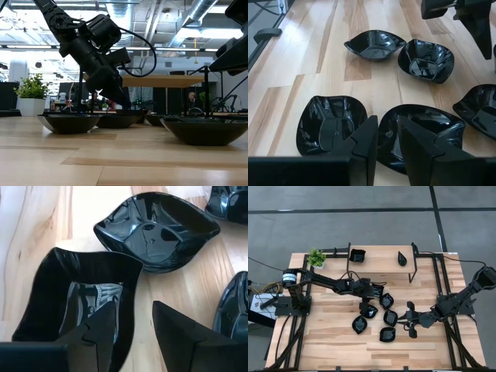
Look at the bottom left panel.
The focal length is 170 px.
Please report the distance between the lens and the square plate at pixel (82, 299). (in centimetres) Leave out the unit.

16.2

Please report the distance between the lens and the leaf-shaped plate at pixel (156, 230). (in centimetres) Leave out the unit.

17.1

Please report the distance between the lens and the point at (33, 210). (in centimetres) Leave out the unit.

22.1

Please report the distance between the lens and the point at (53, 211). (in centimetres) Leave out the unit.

21.5

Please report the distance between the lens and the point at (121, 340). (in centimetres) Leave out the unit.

14.3

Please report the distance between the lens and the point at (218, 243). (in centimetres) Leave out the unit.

16.7

